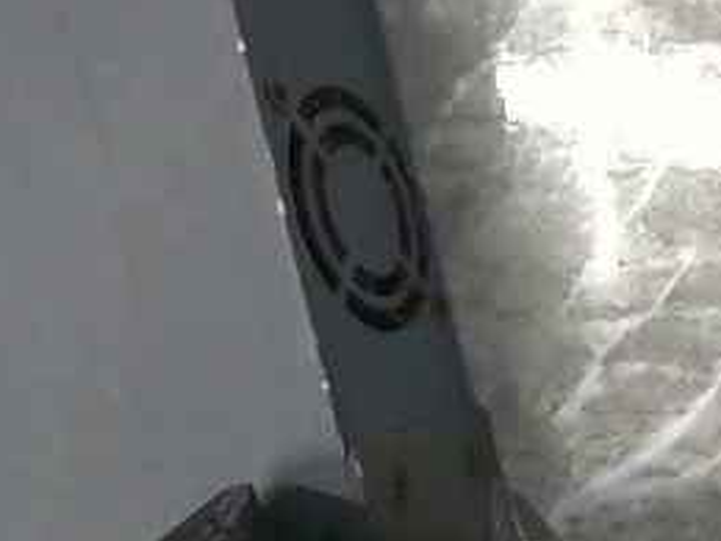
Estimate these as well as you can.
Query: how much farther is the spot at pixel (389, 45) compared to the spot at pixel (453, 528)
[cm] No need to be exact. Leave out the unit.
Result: 3
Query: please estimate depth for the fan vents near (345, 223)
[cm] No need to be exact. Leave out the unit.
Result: 16
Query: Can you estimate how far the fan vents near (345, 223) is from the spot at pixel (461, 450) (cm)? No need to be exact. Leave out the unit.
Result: 4
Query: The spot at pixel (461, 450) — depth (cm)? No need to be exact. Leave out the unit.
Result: 17
